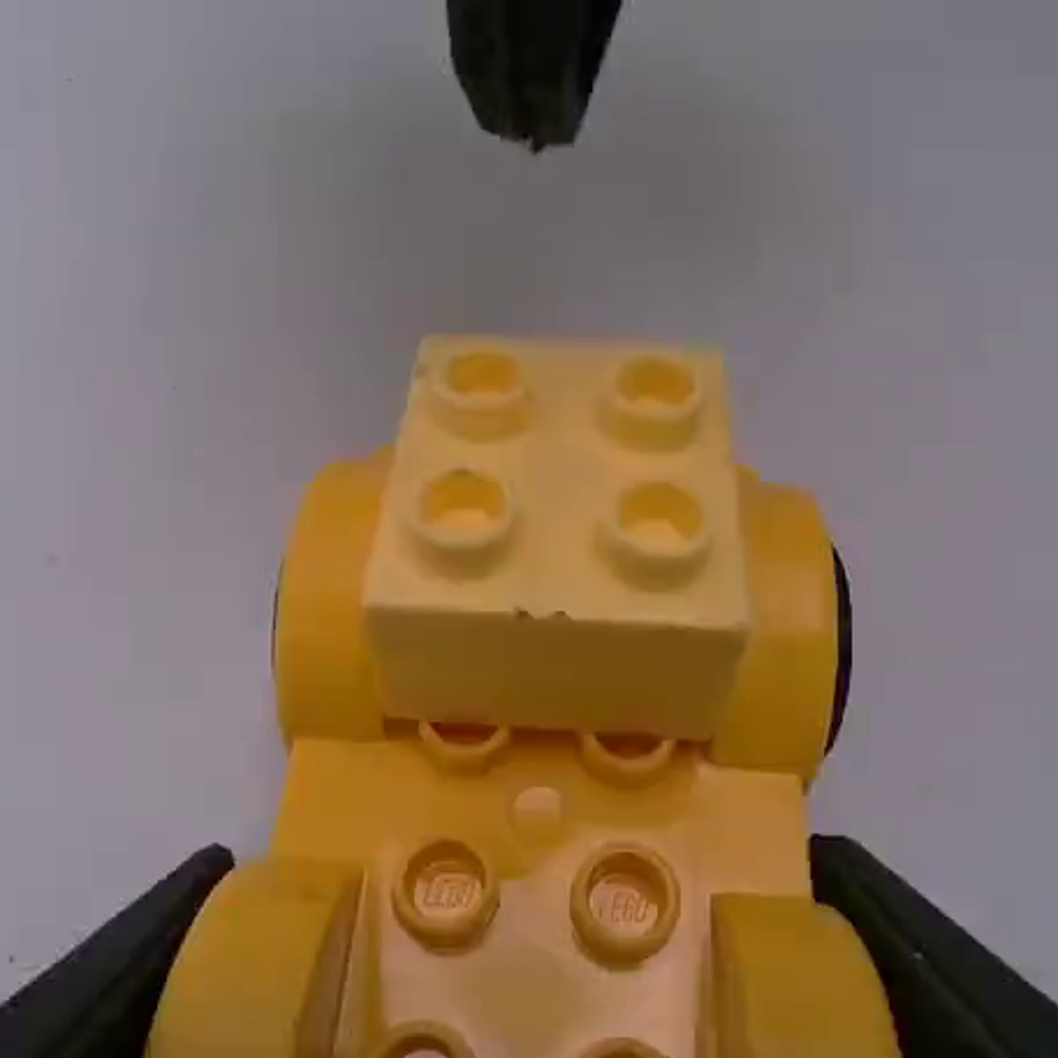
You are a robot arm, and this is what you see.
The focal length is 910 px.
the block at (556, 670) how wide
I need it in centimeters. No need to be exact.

3 centimeters.

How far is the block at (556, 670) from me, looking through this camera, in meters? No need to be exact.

0.08 meters.

